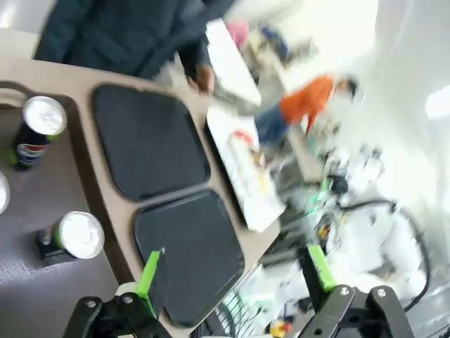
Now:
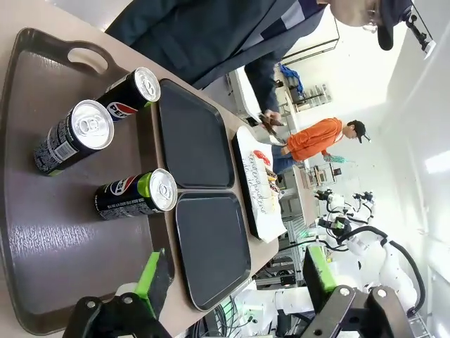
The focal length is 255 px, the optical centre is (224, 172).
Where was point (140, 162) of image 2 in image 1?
[82, 187]
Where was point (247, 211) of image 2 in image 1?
[234, 201]
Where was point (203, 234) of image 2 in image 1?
[177, 244]
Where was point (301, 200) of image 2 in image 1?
[303, 166]
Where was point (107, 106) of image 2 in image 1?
[17, 149]
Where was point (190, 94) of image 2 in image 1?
[139, 91]
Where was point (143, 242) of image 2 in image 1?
[101, 275]
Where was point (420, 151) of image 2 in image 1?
[419, 95]
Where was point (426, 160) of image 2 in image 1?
[427, 105]
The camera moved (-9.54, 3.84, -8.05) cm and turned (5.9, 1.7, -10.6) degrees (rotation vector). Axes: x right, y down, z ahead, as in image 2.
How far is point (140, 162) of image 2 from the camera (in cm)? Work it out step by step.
In image 1: (82, 187)
Lens distortion: too large to triangulate
Estimated depth ≈ 44.1 cm
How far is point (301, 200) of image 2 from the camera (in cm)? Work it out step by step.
In image 1: (303, 166)
Lens distortion: small
Corrected for the turn = (303, 166) rotated by (-5.9, -1.7, 10.6) degrees = (293, 206)
Disparity in x = 293 - 301 = -8 px, too small to triangulate
Estimated depth ≈ 282.1 cm
